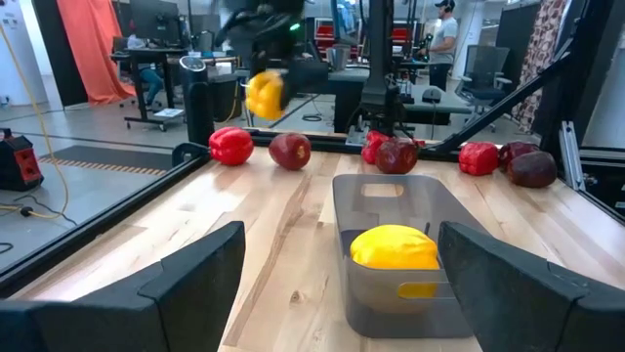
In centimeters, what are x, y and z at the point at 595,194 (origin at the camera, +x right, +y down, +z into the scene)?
(61.8, 3.2, 69.1)

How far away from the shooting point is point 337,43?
1207 mm

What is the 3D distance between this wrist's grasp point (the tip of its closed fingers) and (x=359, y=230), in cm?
34.1

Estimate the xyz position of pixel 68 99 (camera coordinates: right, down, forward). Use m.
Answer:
(-3.792, -1.232, 4.813)

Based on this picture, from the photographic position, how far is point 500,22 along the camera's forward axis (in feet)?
16.023

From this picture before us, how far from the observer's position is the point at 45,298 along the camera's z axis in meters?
0.312

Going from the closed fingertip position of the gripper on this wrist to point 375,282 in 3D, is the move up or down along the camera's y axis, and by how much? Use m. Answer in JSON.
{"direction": "down", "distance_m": 0.061}

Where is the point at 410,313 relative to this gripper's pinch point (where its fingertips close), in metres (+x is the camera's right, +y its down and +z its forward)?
(0.070, 0.093, 0.155)

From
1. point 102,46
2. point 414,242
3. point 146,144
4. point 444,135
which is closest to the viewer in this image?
point 414,242

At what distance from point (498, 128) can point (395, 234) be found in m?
5.239

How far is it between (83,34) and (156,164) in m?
3.279

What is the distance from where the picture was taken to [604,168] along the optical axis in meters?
0.675

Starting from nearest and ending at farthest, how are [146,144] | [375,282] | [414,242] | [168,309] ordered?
[168,309] < [375,282] < [414,242] < [146,144]

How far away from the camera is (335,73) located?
1078 mm

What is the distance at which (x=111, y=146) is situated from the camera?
11.319 ft

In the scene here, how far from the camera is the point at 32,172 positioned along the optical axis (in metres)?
2.416

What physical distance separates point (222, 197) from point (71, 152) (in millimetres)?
3608

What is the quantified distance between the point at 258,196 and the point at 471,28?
566.7 centimetres

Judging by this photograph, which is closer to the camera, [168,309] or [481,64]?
[168,309]

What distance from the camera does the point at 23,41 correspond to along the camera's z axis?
424.0cm

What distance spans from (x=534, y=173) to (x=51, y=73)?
6000 millimetres

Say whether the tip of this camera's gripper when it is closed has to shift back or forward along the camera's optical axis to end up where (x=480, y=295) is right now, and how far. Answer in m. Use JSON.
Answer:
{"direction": "back", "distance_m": 0.026}

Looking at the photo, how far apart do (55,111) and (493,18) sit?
7.023 metres

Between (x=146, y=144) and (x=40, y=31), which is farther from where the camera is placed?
(x=40, y=31)

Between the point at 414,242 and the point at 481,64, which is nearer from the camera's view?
the point at 414,242

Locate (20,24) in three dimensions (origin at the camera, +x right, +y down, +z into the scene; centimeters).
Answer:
(-392.5, -205.1, 417.6)

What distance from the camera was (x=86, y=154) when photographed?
3.166 metres
